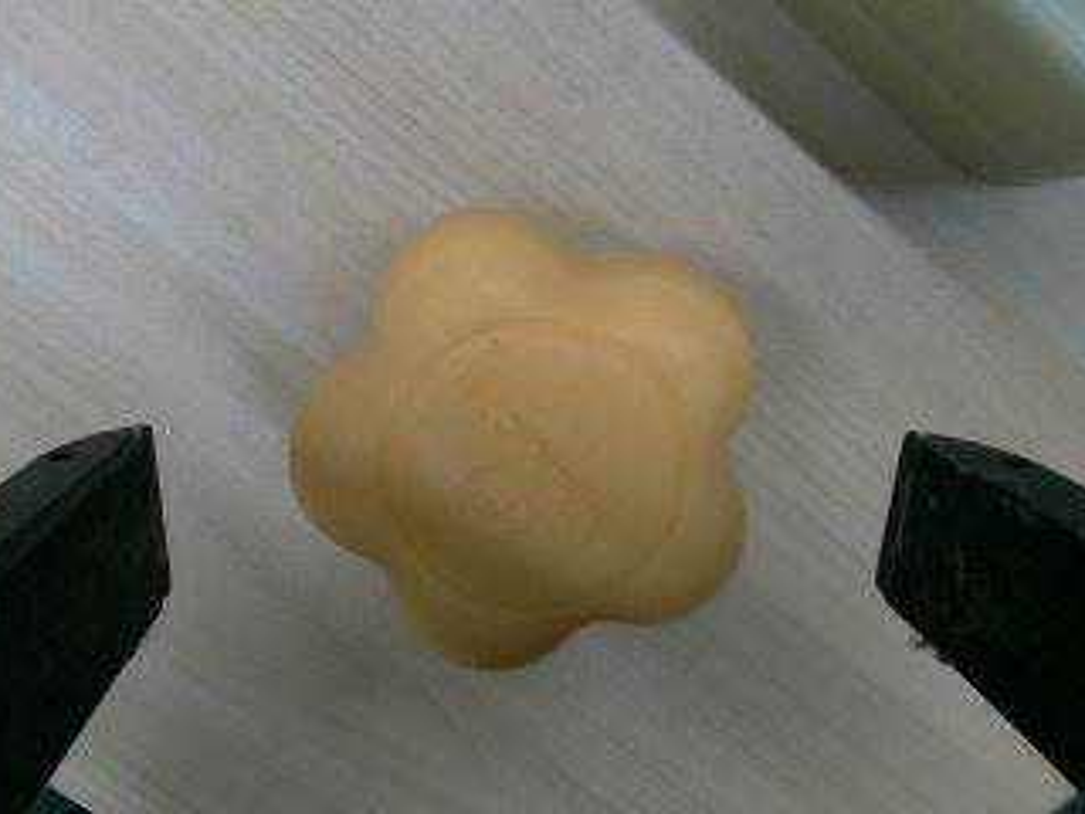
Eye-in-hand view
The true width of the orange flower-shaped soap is 6.0cm.
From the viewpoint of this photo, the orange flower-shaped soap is 9.4cm away.
